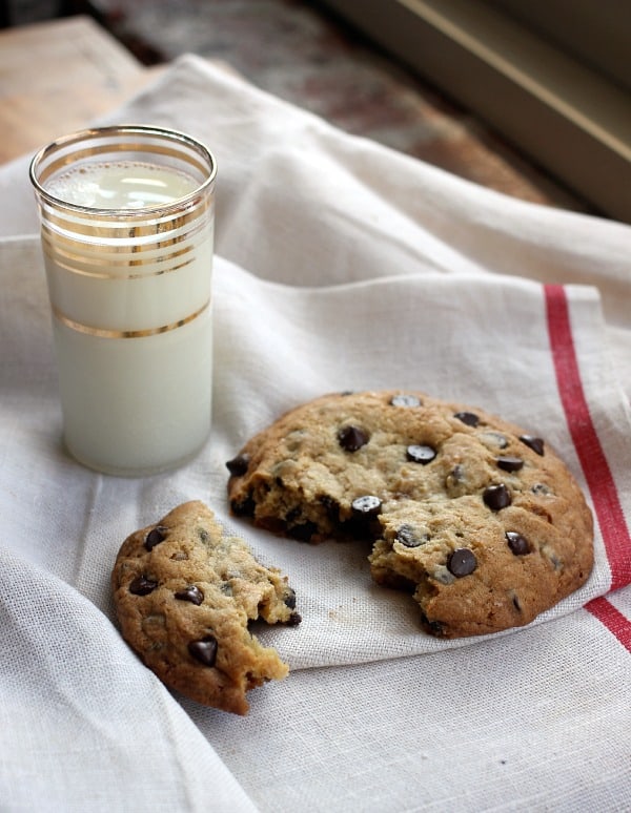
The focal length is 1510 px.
**Tell me how far it is between the broken cookie piece located at (426, 501) and the glass of milk located at (130, 292). [cm]**
roughly 12.2 centimeters

**Where along the depth axis is the broken cookie piece located at (426, 501), counting from the camera, in cm?**
roughly 51.3 centimeters

**How far does the camera sit from the glass of milk, in cm?**
roughly 50.6 centimeters

**Q: distance between point (408, 449) and the gold rim of glass located at (121, 147), in cm?**
roughly 14.8 centimeters

